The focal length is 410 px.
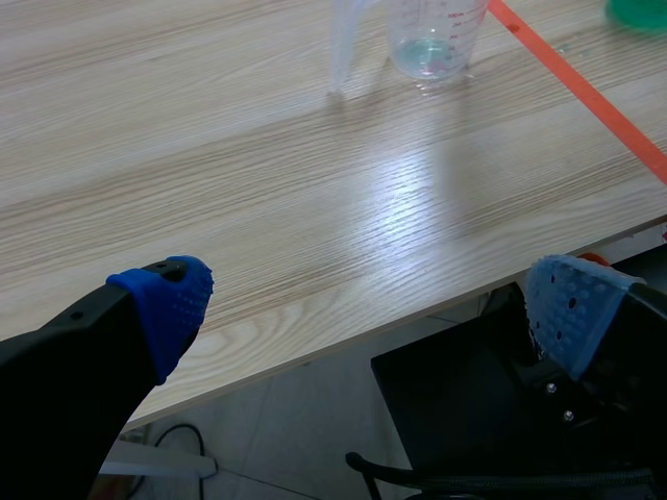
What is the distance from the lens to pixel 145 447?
2.193ft

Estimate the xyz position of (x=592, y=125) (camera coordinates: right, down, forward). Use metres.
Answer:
(0.202, -0.105, 0.321)

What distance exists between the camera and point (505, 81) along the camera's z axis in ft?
1.148

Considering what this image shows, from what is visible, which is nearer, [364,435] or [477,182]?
[477,182]

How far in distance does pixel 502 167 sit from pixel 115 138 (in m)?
0.321

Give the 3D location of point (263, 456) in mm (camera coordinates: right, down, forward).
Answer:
(-150, 406, 831)

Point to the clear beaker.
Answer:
[430, 36]

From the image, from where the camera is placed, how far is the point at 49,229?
310 millimetres

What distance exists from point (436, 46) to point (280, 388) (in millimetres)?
753

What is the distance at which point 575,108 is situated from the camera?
0.330 m

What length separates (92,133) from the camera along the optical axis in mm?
356

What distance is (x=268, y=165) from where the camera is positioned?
12.75 inches

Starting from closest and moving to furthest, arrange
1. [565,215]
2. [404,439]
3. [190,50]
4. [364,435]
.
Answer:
1. [565,215]
2. [190,50]
3. [404,439]
4. [364,435]

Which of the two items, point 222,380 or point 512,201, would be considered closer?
point 222,380

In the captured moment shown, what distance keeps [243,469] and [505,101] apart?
0.809 m

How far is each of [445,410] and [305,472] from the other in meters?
0.490

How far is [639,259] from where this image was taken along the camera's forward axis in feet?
1.580

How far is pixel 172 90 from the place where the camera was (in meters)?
0.375
